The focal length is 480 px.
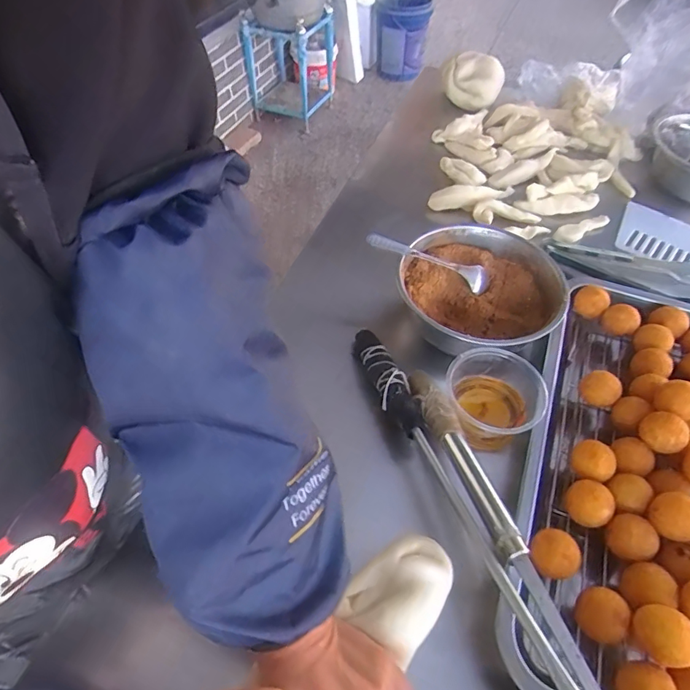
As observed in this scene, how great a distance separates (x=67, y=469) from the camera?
0.241m

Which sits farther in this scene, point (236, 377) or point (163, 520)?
point (163, 520)

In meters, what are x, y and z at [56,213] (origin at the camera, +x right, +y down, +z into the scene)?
(-0.100, -0.046, 0.167)

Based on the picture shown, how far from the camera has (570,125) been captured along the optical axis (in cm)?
86.8

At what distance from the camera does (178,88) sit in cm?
17.9

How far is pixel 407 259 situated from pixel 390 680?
394mm

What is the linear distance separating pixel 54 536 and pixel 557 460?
0.428 meters

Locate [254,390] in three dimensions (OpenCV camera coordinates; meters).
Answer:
(-0.042, 0.021, 0.221)

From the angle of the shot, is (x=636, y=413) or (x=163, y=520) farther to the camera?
(x=636, y=413)

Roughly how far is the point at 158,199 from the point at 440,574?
0.318m

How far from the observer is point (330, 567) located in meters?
0.302

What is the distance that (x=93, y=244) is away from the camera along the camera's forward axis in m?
0.183

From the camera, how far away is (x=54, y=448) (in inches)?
8.86

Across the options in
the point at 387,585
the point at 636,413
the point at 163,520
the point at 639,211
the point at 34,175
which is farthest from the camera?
the point at 639,211

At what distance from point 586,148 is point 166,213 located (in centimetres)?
85.4

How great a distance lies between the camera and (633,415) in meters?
0.457

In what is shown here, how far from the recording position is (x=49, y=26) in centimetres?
13.7

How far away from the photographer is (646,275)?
65.2cm

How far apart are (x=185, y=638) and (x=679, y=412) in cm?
53.3

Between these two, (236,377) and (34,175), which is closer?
(34,175)

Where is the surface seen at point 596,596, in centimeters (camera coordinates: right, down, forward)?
(18.4, 18.3, 35.1)

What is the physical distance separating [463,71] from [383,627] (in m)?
0.950

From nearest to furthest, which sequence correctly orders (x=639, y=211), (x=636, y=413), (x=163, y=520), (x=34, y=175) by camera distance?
(x=34, y=175), (x=163, y=520), (x=636, y=413), (x=639, y=211)
